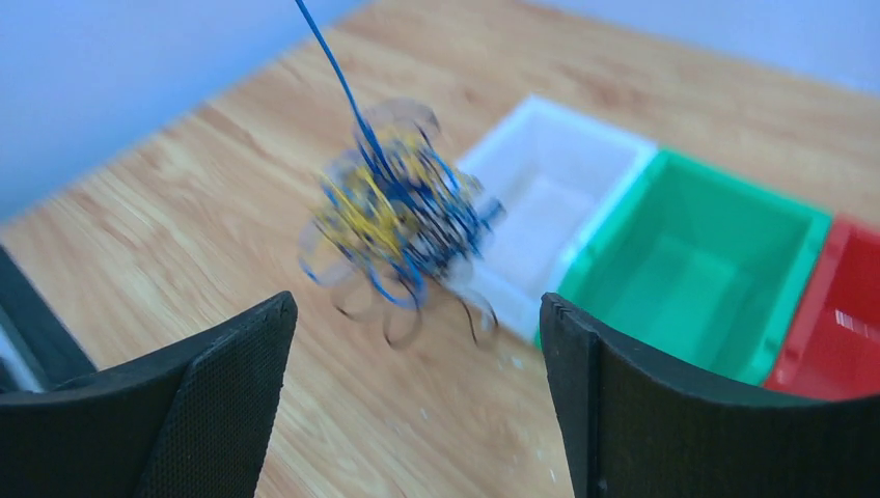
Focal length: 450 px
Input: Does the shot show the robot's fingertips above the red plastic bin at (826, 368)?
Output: Yes.
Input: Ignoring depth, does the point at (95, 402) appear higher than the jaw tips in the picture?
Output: No.
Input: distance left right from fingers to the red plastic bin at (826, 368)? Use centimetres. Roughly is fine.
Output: Best guess: 28 centimetres right.
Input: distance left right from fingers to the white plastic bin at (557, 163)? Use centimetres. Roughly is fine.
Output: Best guess: 12 centimetres right.
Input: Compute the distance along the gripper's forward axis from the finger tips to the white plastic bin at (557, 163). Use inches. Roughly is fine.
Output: I'd say 10 inches.
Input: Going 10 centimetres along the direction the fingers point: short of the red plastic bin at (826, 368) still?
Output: No
